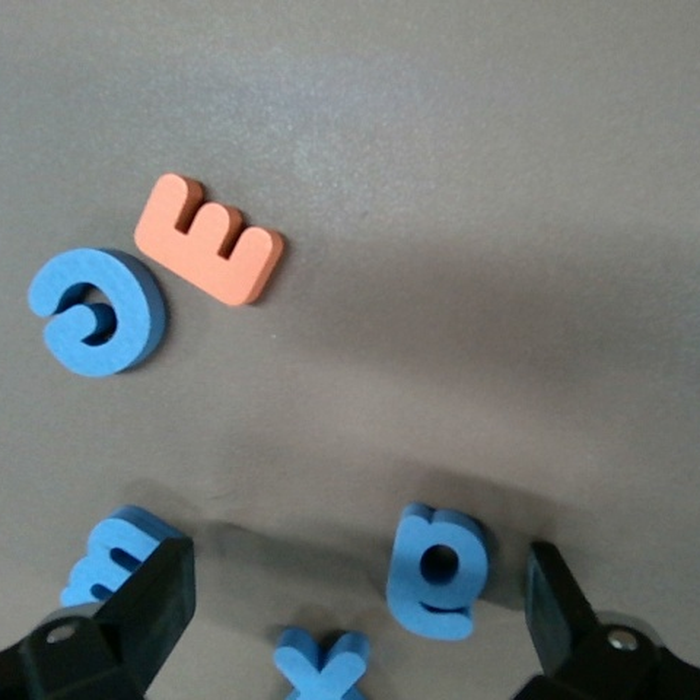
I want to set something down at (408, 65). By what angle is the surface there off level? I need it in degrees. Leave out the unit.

0

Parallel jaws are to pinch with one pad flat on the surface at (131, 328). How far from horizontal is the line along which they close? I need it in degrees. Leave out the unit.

90

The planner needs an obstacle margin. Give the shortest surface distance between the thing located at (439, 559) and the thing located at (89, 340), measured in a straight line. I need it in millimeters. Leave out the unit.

74

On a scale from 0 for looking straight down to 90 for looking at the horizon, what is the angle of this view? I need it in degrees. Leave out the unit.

17

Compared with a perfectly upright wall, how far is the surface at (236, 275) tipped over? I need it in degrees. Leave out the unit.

88

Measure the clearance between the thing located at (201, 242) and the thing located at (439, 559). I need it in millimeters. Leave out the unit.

63

